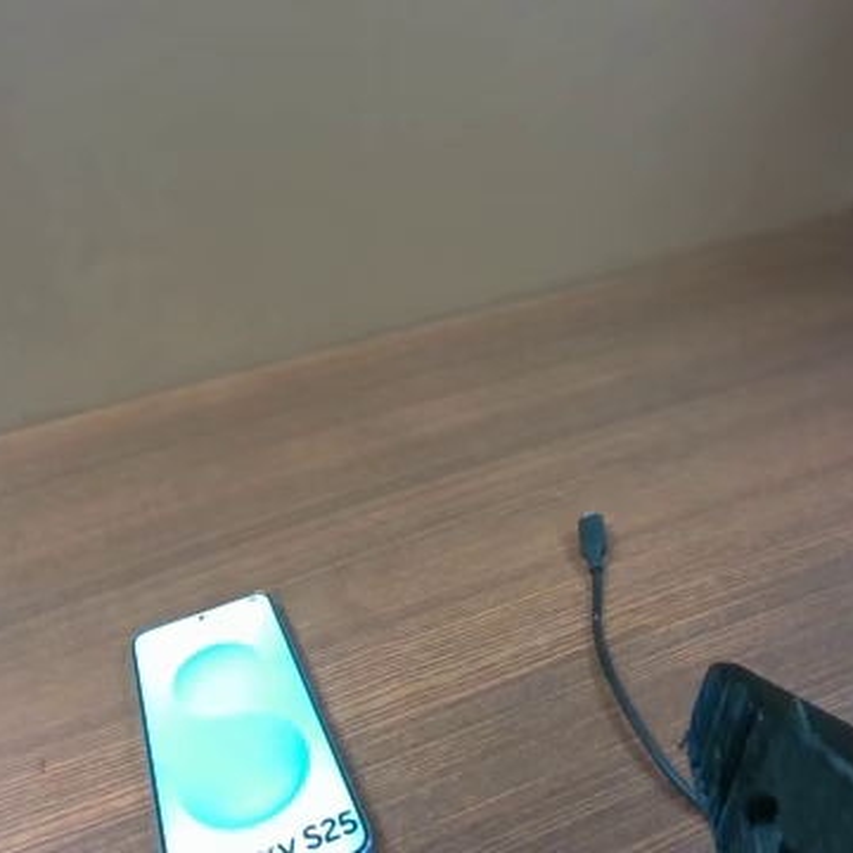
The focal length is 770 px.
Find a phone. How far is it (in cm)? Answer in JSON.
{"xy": [247, 771], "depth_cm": 28.8}
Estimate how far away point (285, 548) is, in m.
0.42
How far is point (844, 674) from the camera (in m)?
0.30
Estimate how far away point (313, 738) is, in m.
0.30
